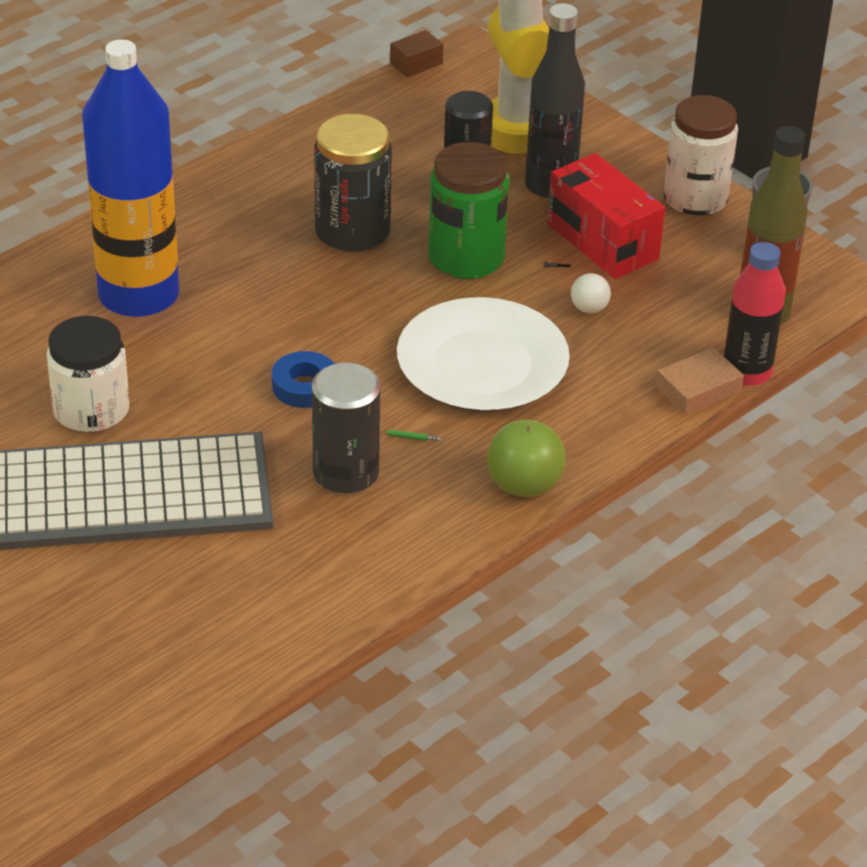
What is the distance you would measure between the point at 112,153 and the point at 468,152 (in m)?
0.395

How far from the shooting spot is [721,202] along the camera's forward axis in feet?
8.806

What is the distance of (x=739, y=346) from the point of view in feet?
8.035

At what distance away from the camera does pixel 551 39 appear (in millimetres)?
2589

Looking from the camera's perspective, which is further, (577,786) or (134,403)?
(577,786)

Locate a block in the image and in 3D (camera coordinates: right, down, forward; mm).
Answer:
[416,53], at (-20, -460, 2867)

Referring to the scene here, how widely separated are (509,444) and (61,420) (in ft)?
1.508

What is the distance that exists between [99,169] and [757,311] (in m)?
0.686

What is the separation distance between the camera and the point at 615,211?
101.21 inches

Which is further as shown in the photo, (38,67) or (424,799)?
(38,67)

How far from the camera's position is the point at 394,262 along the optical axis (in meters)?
2.615

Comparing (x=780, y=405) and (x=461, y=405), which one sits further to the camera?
(x=780, y=405)

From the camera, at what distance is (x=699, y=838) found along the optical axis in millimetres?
3050

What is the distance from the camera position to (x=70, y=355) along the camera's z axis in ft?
7.661

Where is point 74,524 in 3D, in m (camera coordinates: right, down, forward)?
(-0.345, 0.088, 2.276)

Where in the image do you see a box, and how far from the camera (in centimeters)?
(605, 215), 256.7 centimeters

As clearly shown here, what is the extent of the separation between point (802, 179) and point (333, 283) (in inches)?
20.82

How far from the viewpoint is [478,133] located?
2611 mm

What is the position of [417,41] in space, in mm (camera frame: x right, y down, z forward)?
(-20, -478, 2885)
